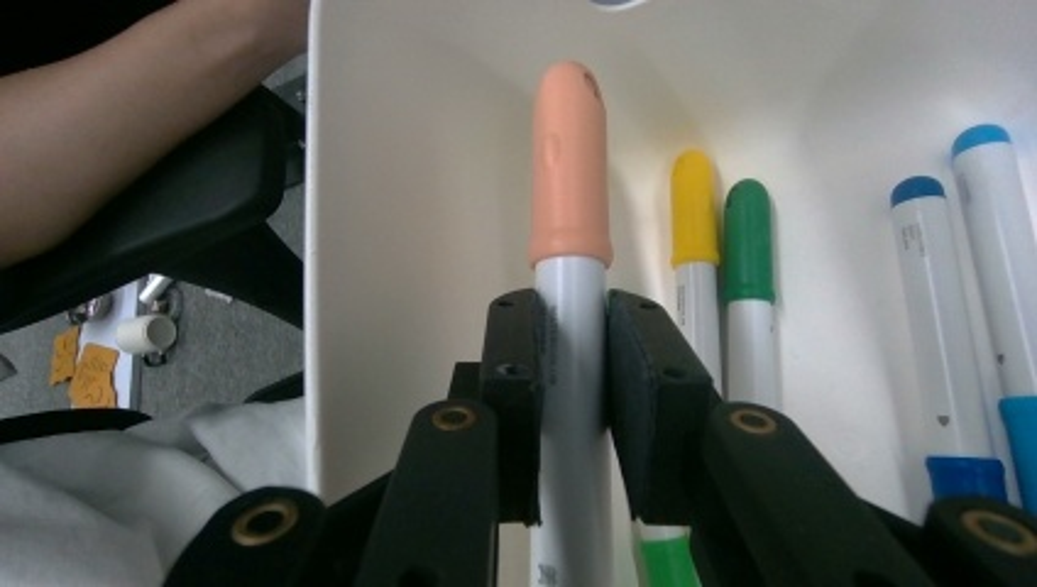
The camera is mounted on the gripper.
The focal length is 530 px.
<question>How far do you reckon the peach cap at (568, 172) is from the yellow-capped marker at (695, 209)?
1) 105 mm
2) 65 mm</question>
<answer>1)</answer>
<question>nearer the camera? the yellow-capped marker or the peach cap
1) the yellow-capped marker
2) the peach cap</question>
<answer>2)</answer>
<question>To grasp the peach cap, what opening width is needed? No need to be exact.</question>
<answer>14 mm</answer>
